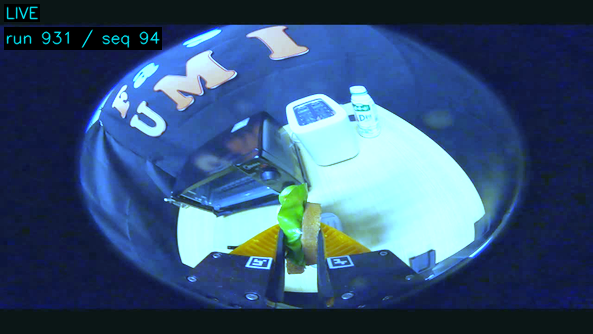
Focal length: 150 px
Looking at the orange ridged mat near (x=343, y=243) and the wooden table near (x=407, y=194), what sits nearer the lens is the orange ridged mat.
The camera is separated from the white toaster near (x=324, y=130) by 287 mm.
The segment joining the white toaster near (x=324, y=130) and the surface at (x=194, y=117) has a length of 586 mm.
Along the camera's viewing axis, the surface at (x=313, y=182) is 375 mm out.
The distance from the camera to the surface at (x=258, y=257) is 74 mm.
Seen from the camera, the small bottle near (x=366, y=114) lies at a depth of 334 mm.
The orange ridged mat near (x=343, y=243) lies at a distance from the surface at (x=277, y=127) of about 351 mm.
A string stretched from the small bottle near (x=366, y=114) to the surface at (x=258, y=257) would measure 395 mm.
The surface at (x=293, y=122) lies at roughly 321 mm from the camera.
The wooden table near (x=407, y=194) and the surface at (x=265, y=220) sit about 340 mm from each other.
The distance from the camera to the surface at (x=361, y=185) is 318 mm.
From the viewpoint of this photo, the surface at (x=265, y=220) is 363 mm away.
